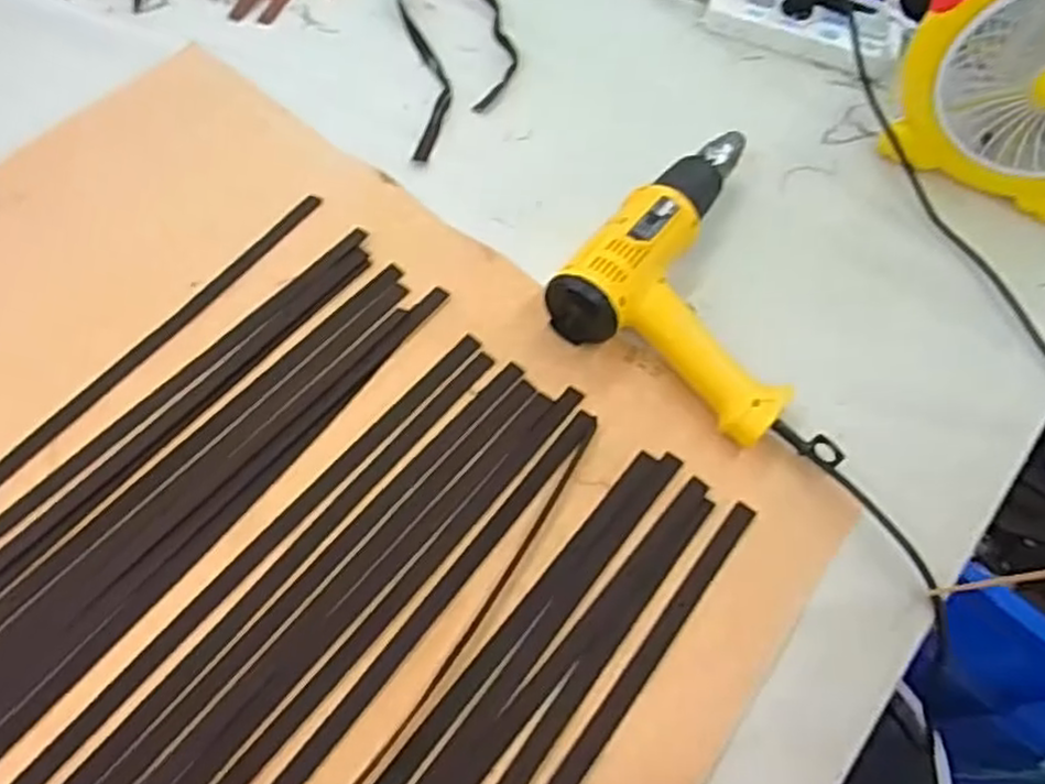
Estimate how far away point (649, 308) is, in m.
0.641
